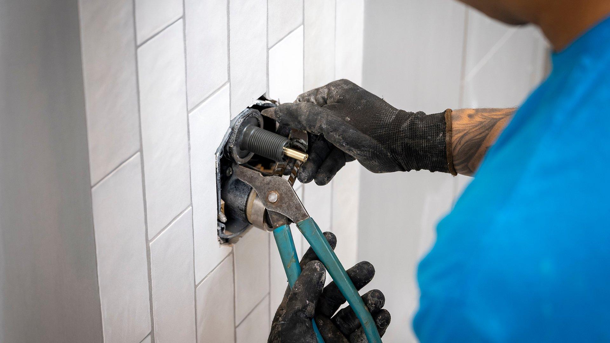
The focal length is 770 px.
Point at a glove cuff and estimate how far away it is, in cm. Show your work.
Position in the image: (449, 141)
Endpoints: (447, 109), (451, 174)
Size in pixels = √((451 − 447)² + (174 − 109)²) = 65 px
True size ≈ 7.3 cm
Distance from the camera = focal length × true size / size in pixels = 770 × 7.3 / 65 = 86.5 cm
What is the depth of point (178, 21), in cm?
73.4
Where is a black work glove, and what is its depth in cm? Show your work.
Position in the image: (365, 132)
Endpoints: (262, 112), (449, 149)
Size in pixels = √((449 − 262)² + (149 − 112)²) = 191 px
True size ≈ 21.1 cm
Distance from the camera = focal length × true size / size in pixels = 770 × 21.1 / 191 = 85.1 cm
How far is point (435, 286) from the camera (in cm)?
53.0
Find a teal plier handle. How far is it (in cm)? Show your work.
Position in the image: (330, 267)
Endpoints: (285, 225), (381, 342)
Size in pixels = √((381 − 285)² + (342 − 225)²) = 151 px
True size ≈ 15.9 cm
Distance from the camera = focal length × true size / size in pixels = 770 × 15.9 / 151 = 81.1 cm
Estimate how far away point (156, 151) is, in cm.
74.1
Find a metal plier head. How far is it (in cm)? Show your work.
Position in the image: (273, 193)
Endpoints: (234, 164), (308, 217)
Size in pixels = √((308 − 234)² + (217 − 164)²) = 91 px
True size ≈ 9.7 cm
Distance from the camera = focal length × true size / size in pixels = 770 × 9.7 / 91 = 82.1 cm
